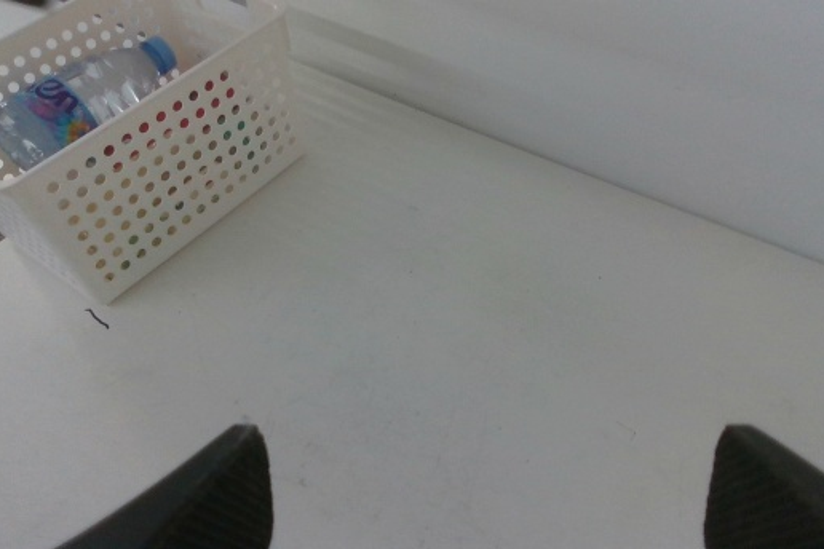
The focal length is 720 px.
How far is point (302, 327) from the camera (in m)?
0.546
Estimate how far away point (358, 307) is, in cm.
55.7
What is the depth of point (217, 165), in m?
0.590
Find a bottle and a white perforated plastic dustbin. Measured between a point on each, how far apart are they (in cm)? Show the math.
Bottle: pixel (101, 85), depth ≈ 59.5 cm
White perforated plastic dustbin: pixel (118, 200), depth ≈ 52.4 cm
Gap in the image plane ≈ 11.3 cm
Depth gap = 59.5 - 52.4 = 7.1 cm
Straight-line distance = √(gap in the image plane² + depth gap²) = √(11.3² + 7.1²) = 13.3 cm
